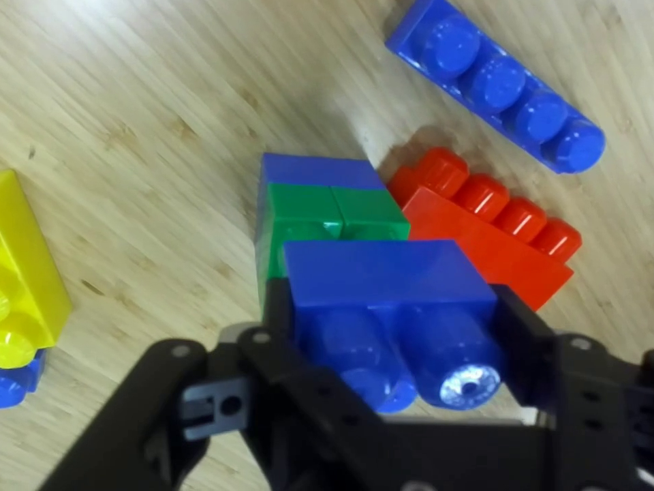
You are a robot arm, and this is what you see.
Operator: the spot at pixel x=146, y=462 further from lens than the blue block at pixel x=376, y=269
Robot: No.
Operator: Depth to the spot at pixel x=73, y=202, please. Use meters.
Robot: 0.281 meters.
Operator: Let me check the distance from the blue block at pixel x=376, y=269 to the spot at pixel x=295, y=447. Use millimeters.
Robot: 74 millimeters.
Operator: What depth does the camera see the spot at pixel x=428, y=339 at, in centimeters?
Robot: 14.4 centimeters.
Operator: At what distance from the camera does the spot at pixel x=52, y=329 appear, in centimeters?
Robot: 28.3 centimeters.
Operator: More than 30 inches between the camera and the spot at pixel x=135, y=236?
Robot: No.
